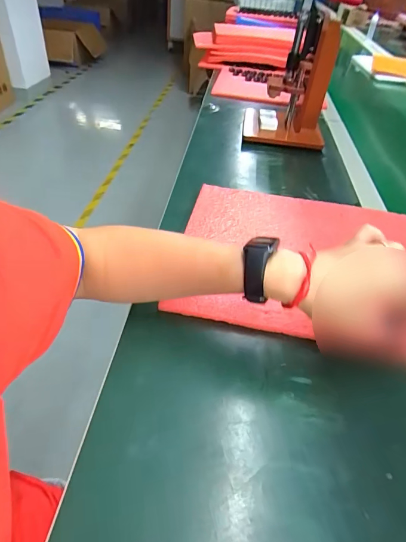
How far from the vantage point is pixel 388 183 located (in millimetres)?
1022

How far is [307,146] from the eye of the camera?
0.70m

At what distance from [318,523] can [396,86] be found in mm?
1335

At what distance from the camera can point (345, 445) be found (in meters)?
0.29

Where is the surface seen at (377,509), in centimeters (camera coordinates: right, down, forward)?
(12.6, 17.2, 25.7)

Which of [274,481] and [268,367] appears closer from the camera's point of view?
[274,481]

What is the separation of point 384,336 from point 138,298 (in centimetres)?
22.4

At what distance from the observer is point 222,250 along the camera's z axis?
29.4 cm

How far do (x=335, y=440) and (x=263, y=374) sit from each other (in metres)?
0.08

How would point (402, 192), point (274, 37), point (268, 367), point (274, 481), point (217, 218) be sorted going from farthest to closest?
point (274, 37) → point (402, 192) → point (217, 218) → point (268, 367) → point (274, 481)

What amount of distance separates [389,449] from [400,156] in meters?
0.97

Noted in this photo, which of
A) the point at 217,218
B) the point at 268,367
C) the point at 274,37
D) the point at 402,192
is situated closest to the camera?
the point at 268,367

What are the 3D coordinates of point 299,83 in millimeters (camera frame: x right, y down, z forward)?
(188, -364, 678)

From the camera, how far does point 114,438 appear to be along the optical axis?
277 millimetres

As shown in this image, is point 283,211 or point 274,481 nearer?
point 274,481

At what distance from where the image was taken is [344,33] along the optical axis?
180.8 centimetres

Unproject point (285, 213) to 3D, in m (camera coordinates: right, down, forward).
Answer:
(0.120, -0.084, 0.508)

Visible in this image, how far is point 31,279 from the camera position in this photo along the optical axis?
9.20 inches

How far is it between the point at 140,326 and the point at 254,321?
0.382ft

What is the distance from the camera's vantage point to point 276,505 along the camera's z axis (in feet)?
0.84

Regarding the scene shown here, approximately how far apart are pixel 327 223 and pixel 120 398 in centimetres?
36.5

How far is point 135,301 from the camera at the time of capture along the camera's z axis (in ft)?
1.15

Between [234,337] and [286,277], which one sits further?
[234,337]
